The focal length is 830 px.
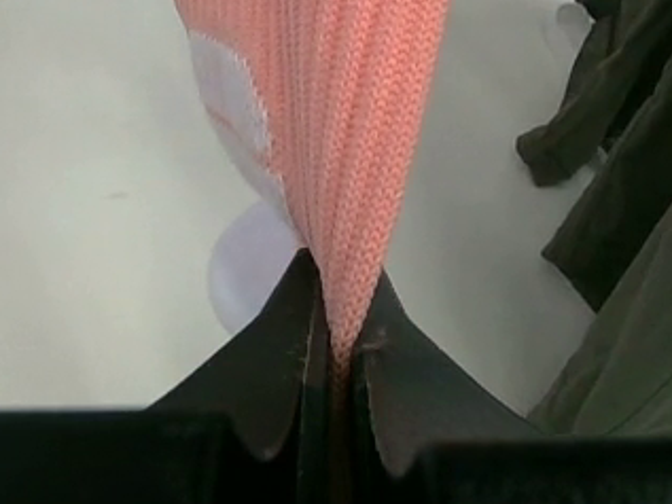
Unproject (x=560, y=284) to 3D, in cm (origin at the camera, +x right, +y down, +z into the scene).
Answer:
(12.9, 1.8, 48.3)

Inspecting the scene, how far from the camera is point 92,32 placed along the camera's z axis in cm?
55.9

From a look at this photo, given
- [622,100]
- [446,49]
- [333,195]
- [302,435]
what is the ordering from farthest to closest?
1. [446,49]
2. [622,100]
3. [333,195]
4. [302,435]

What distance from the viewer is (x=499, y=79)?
1.967ft

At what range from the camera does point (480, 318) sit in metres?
0.458

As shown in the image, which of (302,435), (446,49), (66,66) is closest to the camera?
(302,435)

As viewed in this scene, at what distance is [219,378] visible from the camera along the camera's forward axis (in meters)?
0.091

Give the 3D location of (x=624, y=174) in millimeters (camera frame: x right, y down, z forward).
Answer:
(151, -41, 433)

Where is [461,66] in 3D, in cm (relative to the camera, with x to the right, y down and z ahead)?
(9.2, -13.7, 60.2)

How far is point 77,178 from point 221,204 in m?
0.084

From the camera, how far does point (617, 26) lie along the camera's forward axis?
49.7 cm

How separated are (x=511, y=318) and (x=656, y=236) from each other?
0.432 feet

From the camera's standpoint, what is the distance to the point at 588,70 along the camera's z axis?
1.869 feet

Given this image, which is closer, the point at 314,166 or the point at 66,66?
the point at 314,166

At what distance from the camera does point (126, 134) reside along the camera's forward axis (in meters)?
0.504

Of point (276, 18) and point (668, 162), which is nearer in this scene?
point (276, 18)

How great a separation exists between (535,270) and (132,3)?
34.2 cm

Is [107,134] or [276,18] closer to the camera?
[276,18]

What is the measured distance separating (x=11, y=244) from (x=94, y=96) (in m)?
0.127

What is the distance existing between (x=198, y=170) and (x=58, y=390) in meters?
0.159

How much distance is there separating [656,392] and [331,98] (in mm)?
273

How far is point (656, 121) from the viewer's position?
41.2 centimetres

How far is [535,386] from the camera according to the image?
17.19 inches
